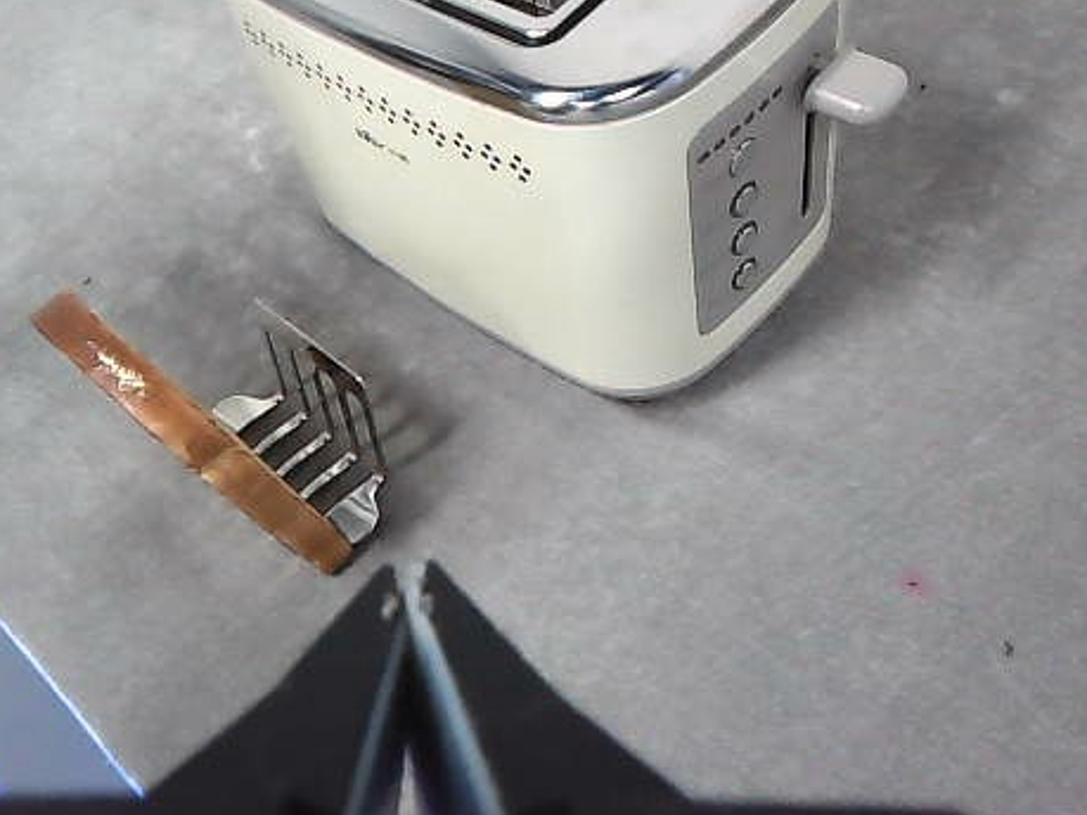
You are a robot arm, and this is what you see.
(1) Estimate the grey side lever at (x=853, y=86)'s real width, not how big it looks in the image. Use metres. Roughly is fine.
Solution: 0.03 m.
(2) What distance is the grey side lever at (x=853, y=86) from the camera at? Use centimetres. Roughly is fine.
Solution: 37 cm.
